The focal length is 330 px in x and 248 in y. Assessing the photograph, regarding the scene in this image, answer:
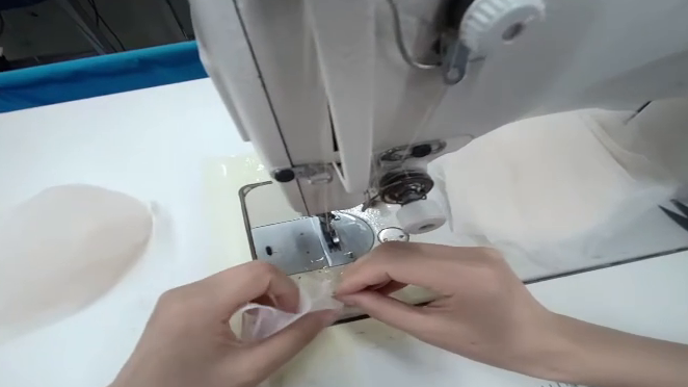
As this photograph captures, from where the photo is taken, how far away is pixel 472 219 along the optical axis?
27.3 cm

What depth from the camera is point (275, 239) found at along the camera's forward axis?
0.888 feet

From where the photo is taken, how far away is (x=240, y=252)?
266 millimetres

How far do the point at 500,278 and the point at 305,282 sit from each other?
0.146 meters

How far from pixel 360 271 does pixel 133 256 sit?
7.95 inches

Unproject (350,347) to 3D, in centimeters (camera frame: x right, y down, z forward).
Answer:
(0.5, 13.8, 20.2)

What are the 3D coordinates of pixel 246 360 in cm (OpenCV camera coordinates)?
(-4.6, 10.3, 13.7)

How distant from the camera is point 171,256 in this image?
0.263 meters

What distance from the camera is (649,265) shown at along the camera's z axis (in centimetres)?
25.5

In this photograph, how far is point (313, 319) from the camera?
0.163 meters

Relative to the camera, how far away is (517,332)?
0.143m

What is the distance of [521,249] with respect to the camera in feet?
0.818

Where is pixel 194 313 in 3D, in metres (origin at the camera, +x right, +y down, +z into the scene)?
(-0.068, 0.071, 0.137)

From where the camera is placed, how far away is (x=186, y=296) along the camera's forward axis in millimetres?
143
